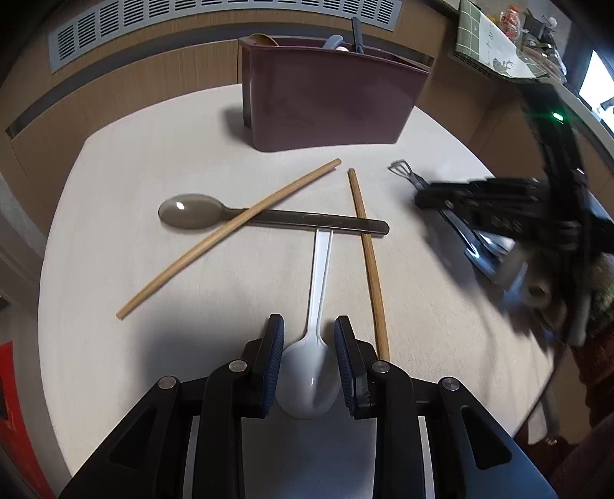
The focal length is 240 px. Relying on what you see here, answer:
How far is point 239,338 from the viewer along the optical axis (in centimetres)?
12.1

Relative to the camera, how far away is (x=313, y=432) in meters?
0.100

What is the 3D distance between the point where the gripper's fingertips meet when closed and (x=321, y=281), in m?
0.027

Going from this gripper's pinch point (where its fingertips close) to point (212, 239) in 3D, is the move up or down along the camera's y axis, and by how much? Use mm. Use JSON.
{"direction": "up", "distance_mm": 48}

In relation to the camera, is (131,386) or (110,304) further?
(110,304)

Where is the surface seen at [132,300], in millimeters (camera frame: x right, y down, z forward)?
(-109, 26, 116)

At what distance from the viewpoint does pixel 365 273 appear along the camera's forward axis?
6.00 inches

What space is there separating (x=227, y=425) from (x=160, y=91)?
412 mm

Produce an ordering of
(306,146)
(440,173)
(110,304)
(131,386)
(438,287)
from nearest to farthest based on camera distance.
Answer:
(131,386)
(110,304)
(438,287)
(306,146)
(440,173)

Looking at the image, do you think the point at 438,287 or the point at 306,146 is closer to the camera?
the point at 438,287

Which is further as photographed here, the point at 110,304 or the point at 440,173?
the point at 440,173

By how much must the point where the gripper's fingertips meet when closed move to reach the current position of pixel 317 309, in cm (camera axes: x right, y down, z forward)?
(0.6, -0.6, 0.4)

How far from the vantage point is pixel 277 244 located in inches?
6.07

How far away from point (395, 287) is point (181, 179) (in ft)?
0.628

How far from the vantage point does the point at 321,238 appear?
0.162 metres

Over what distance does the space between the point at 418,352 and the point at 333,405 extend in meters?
0.063

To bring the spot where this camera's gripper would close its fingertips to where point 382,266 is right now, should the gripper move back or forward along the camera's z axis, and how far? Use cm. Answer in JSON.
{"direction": "forward", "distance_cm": 2.6}

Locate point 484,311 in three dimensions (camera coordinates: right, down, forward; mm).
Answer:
(145, 43, 151)

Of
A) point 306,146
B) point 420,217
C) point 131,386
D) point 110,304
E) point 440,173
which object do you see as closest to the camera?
point 131,386

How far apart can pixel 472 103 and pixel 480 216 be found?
2.453ft

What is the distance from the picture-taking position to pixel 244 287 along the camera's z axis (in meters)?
0.136

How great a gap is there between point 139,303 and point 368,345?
134mm

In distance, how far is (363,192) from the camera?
0.634 feet

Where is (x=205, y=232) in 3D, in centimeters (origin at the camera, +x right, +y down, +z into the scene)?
(-7.1, -1.9, 15.2)

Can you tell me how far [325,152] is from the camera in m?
0.216

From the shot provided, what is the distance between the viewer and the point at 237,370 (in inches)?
2.86

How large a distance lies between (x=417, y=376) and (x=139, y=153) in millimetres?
319
